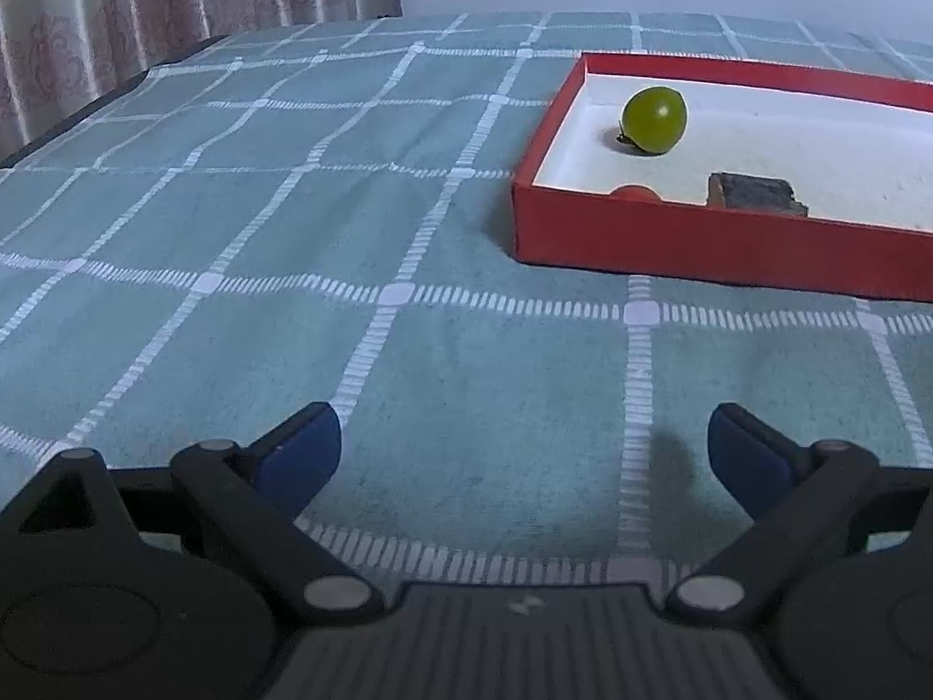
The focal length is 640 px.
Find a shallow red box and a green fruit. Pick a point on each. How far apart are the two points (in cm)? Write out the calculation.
Shallow red box: pixel (882, 156), depth ≈ 31.4 cm
Green fruit: pixel (654, 114), depth ≈ 30.5 cm
Gap across the image ≈ 13.7 cm
Depth gap = 31.4 - 30.5 = 0.9 cm
Straight-line distance = sqrt(gap across the image^2 + depth gap^2) = sqrt(13.7^2 + 0.9^2) = 13.7 cm
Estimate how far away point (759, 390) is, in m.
0.185
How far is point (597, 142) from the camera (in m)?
0.336
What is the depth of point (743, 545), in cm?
6.9
